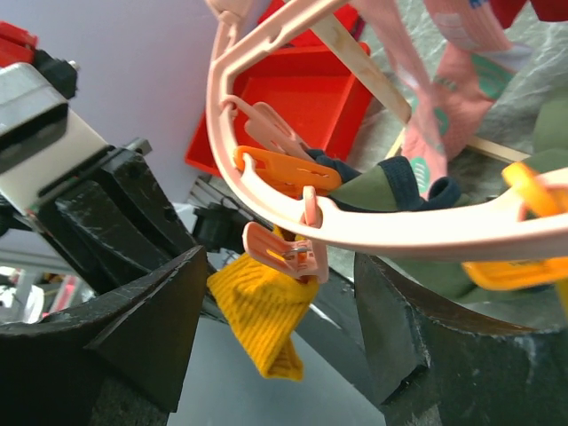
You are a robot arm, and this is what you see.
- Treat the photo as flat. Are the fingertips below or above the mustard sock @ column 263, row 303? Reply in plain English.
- The fingertips appear above the mustard sock @ column 263, row 303 in the photo.
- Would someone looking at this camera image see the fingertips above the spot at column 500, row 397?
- Yes.
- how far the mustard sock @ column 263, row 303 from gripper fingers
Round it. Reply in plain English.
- I estimate 2 in.
